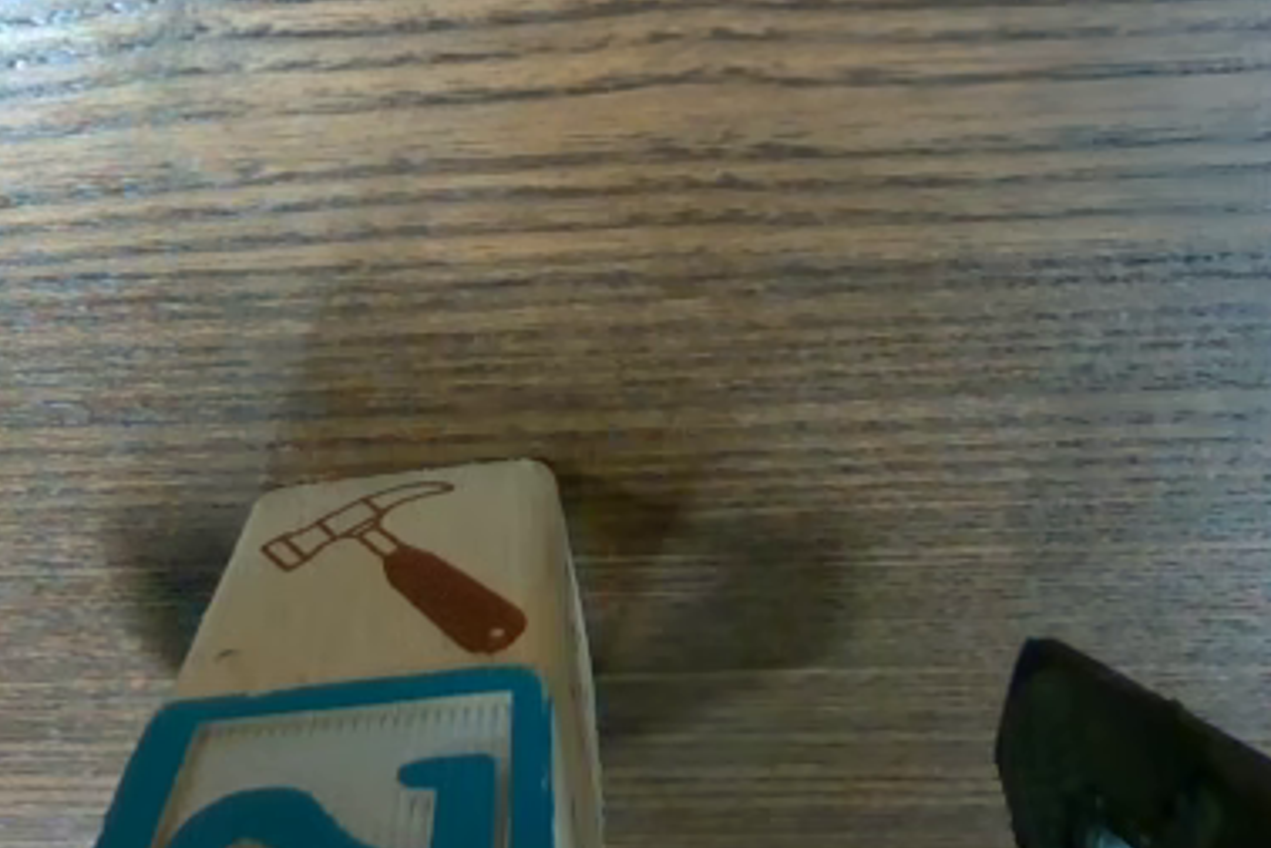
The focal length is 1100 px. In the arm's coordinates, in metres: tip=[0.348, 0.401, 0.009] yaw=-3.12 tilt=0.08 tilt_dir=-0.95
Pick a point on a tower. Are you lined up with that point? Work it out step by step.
Tower: at (395, 593)
Spot straight below the gripper: (497, 571)
Gap right in the image: about -0.008 m
Gap up in the image: about 0.010 m, after correcting for the viewing angle (in raw pixels, the point is below the landing spot)
Image right, in the arm's axes = (cos(yaw), sin(yaw)) = (cos(-3.12), sin(-3.12)) = (-1.000, -0.022)
Image up, in the arm's axes = (-sin(yaw), cos(yaw)) = (0.022, -1.000)
Move = gap right * image right + gap up * image up = -0.008 * (-1.000, -0.022) + 0.010 * (0.022, -1.000) = (0.008, -0.010) m
New position = tip + move = (0.348, 0.401) + (0.008, -0.010) = (0.356, 0.391) m
Length of the move = sqrt(0.008^2 + (-0.010)^2) = 0.013 m
Lined up (within 0.02 m)? 0.013 < 0.02, so yes
